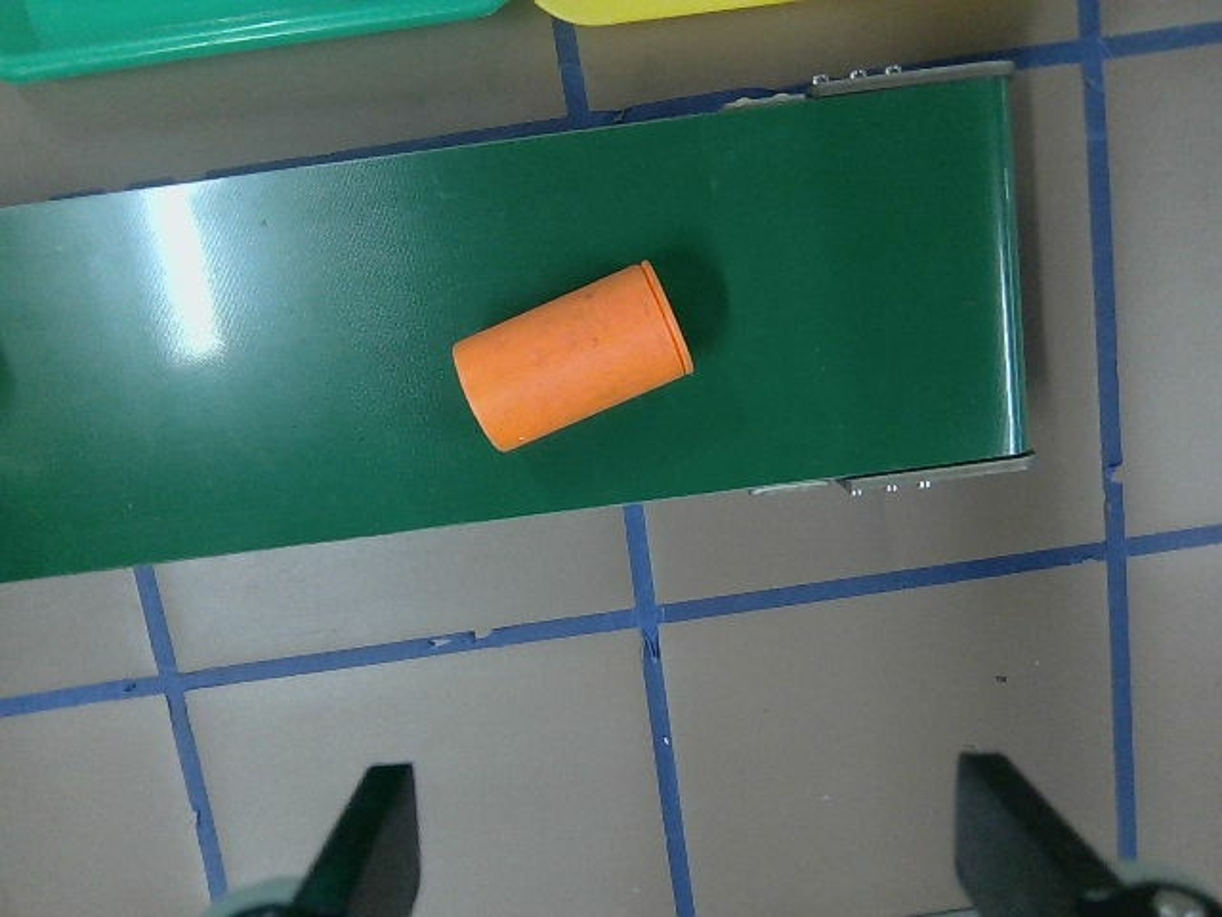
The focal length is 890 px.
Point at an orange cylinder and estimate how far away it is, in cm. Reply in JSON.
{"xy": [600, 344], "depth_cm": 33.0}
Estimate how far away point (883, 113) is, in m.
0.34
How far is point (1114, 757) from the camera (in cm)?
46.6
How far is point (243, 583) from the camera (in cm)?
44.4
